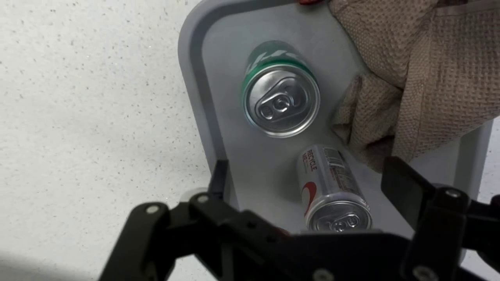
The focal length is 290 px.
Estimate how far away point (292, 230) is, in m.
0.388
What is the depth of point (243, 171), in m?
0.347
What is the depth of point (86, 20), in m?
0.278
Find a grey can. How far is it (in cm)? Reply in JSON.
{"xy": [280, 85], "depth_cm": 19.4}
